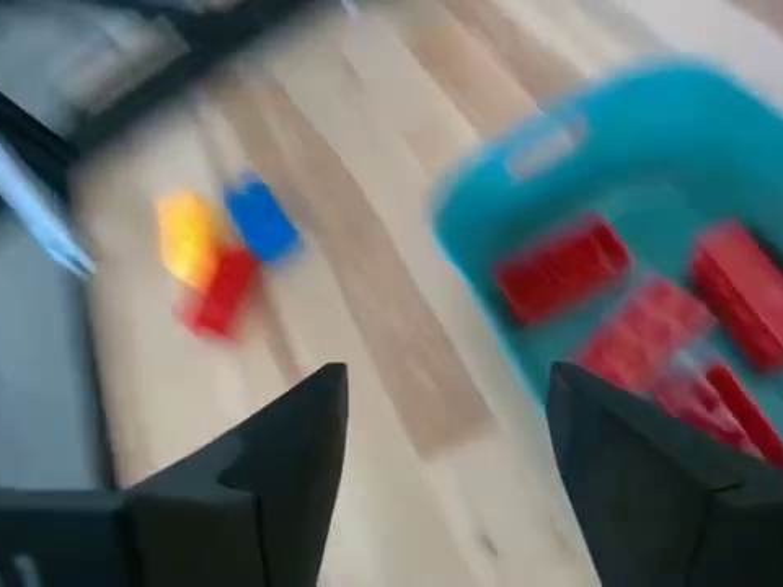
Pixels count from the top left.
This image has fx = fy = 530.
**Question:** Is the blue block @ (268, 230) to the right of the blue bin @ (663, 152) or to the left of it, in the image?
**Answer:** left

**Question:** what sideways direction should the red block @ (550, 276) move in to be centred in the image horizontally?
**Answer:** left

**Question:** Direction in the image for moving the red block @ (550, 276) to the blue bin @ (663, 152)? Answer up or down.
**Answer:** up

